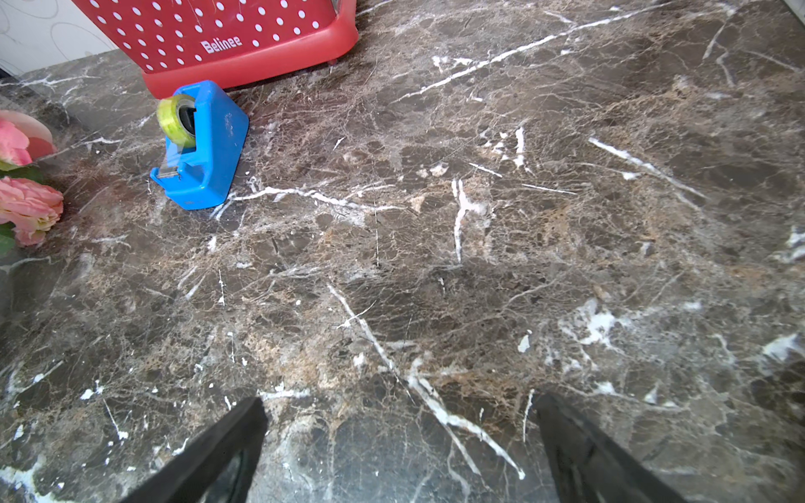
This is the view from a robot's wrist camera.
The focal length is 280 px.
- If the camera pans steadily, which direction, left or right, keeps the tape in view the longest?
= left
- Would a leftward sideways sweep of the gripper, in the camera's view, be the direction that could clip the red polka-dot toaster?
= yes
